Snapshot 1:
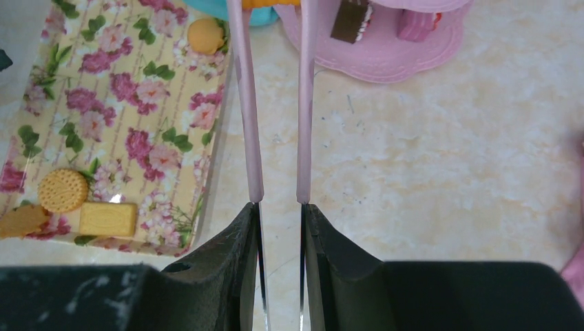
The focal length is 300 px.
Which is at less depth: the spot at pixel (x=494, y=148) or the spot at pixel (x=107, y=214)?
spot at pixel (x=107, y=214)

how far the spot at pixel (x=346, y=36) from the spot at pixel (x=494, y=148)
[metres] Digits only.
0.233

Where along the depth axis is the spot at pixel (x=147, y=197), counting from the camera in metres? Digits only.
0.331

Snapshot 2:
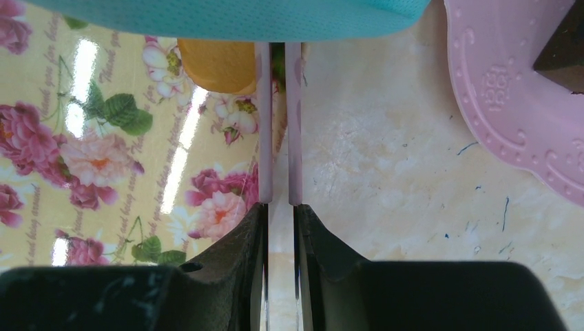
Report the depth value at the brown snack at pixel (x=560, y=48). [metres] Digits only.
0.142

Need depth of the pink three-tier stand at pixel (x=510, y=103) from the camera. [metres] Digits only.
0.154

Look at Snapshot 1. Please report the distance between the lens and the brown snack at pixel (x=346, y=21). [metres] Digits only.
0.344

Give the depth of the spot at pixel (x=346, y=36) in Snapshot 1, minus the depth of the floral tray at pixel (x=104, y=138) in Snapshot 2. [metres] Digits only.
0.220

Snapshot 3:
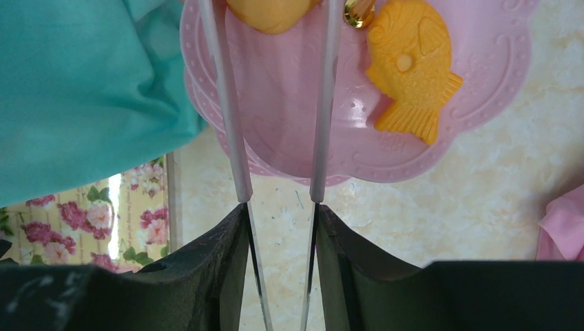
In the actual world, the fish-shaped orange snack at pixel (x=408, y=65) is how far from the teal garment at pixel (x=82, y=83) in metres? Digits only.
0.260

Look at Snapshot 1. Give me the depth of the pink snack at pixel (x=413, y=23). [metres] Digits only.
0.357

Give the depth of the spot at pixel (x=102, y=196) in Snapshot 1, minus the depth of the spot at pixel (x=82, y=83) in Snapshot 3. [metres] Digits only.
0.078

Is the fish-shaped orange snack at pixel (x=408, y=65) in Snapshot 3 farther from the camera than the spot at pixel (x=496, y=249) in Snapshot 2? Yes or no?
no

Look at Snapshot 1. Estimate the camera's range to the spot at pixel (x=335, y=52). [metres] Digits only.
0.366

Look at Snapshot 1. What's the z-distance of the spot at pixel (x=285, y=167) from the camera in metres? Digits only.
0.350

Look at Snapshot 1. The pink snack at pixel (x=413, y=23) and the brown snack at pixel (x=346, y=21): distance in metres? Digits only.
0.085

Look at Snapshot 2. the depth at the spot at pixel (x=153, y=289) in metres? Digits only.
0.032

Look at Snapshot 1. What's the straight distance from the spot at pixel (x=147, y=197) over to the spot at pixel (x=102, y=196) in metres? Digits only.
0.049

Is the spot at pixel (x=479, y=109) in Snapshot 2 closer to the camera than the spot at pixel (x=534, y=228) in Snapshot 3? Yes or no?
yes

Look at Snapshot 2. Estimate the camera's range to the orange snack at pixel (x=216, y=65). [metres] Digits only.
0.109

